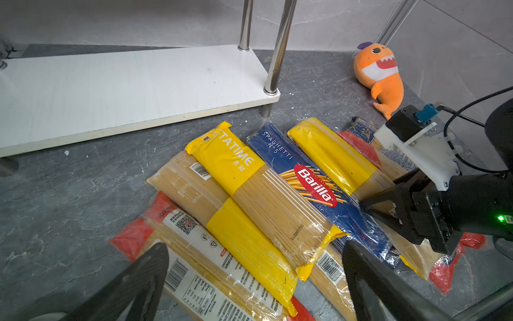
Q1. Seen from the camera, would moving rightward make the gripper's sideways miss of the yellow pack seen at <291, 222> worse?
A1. No

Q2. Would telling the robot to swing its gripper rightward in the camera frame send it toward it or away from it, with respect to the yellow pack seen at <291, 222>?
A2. Toward it

